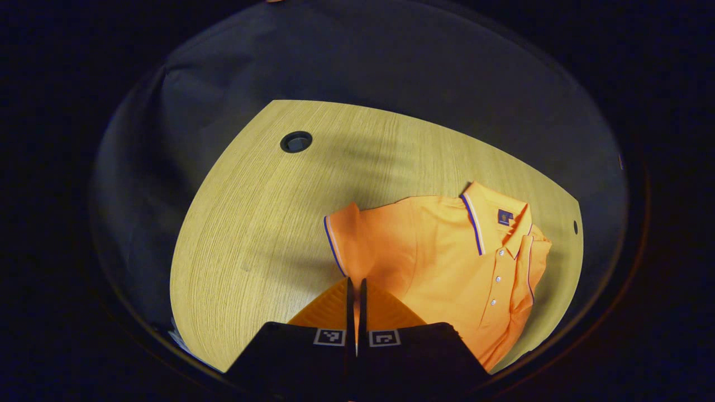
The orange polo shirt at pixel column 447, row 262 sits 20.4 centimetres from the camera.
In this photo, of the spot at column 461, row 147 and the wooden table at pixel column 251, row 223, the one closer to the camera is the wooden table at pixel column 251, row 223.
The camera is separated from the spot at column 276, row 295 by 17.4 centimetres.
